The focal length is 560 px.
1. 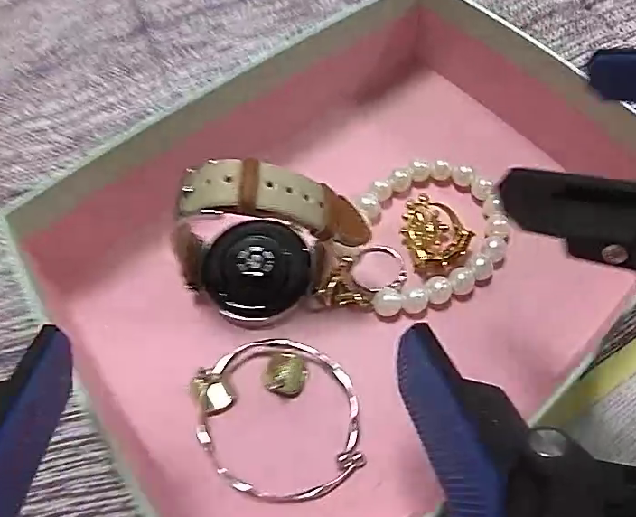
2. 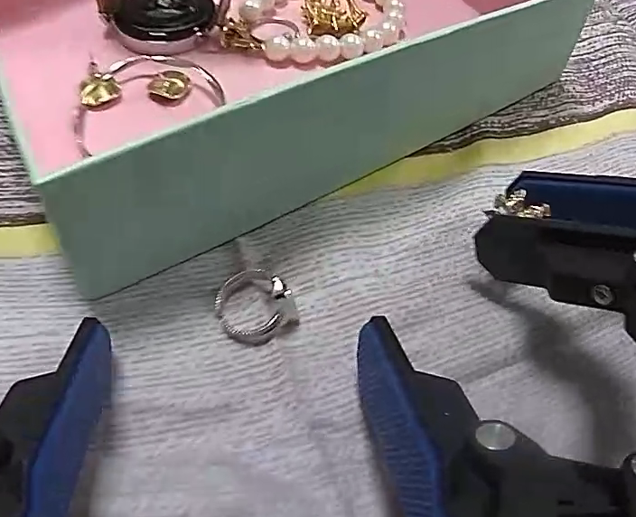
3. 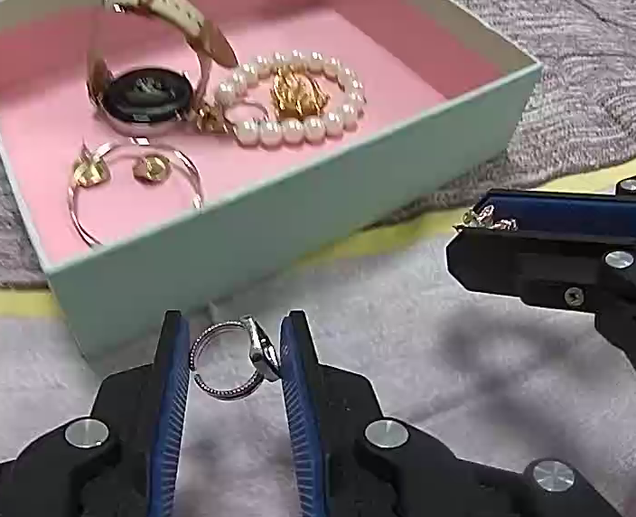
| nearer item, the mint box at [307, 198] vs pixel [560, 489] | Pixel [560, 489]. |
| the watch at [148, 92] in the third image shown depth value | 22.0 cm. |
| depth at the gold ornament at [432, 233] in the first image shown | 20.2 cm. |
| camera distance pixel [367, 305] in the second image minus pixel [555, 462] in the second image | 6.5 cm. |
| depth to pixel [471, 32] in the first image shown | 21.3 cm. |
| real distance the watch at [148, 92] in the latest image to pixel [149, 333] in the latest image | 10.9 cm. |
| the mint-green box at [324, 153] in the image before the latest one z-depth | 14.2 cm. |
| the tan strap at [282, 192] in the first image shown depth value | 15.4 cm. |
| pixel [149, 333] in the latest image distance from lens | 16.8 cm. |
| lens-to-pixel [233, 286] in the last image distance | 17.7 cm. |
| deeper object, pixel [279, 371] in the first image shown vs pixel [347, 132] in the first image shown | Pixel [347, 132] in the first image shown. |
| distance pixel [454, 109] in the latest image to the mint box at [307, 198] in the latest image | 6.2 cm. |
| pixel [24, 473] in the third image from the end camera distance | 8.2 cm. |
